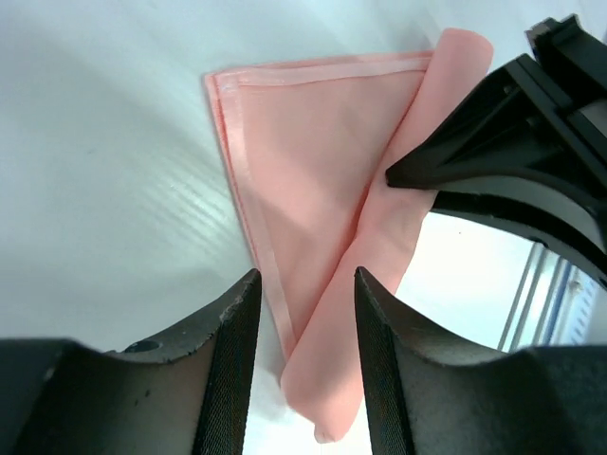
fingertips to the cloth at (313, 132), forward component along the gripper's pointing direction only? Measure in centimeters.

Around 8.5 cm forward.

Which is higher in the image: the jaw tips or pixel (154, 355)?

The jaw tips are higher in the image.

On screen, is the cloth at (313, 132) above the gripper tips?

Yes.

